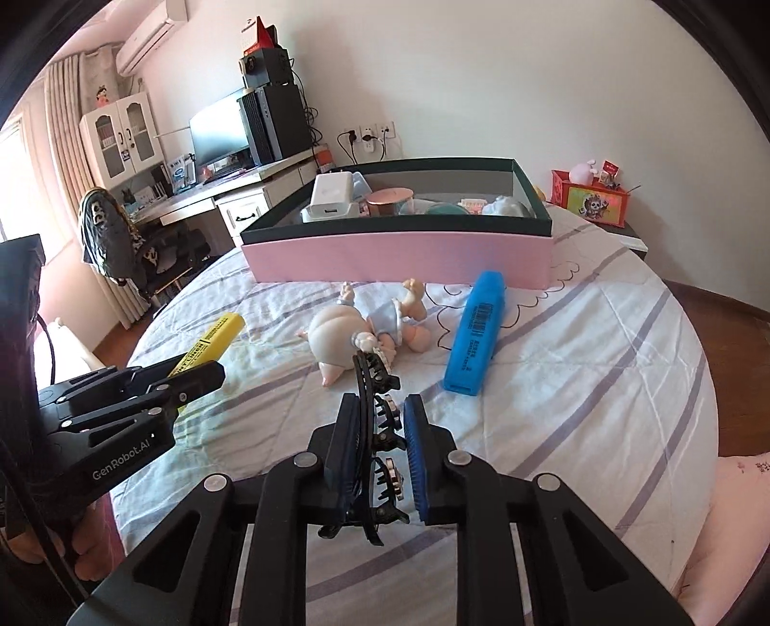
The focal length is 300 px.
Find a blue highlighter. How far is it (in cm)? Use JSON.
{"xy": [474, 340], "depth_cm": 16.7}
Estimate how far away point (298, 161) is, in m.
1.141
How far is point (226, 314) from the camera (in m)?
0.189
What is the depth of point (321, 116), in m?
1.194
